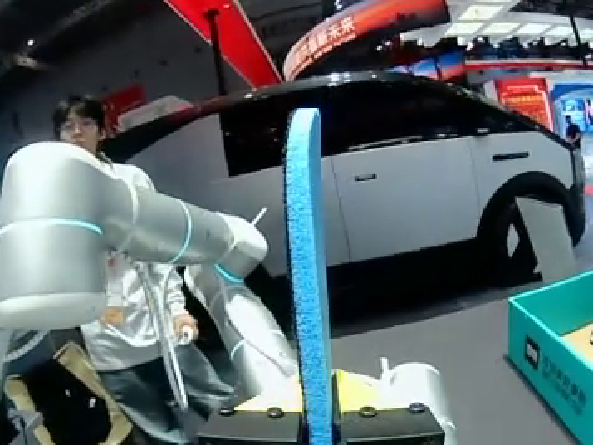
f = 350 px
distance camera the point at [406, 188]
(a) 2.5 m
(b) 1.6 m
a
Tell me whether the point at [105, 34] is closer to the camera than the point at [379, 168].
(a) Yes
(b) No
b
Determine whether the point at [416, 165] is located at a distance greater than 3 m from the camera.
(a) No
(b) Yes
a
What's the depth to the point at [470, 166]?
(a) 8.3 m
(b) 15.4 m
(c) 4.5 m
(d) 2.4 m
d
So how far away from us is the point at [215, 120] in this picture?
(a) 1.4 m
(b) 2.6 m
b
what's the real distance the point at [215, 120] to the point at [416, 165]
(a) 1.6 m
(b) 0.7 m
a
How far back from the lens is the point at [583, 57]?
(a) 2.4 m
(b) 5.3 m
b
